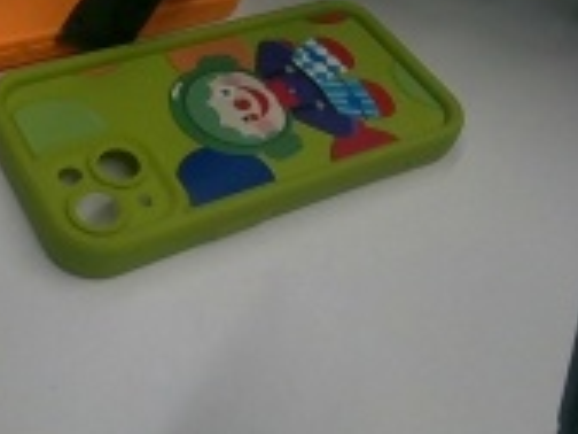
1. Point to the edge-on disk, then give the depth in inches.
not in the image
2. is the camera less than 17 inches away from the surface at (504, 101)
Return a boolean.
true
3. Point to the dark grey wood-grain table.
no dark grey wood-grain table in view
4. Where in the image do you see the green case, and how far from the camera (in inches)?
(228, 129), 9.2 inches
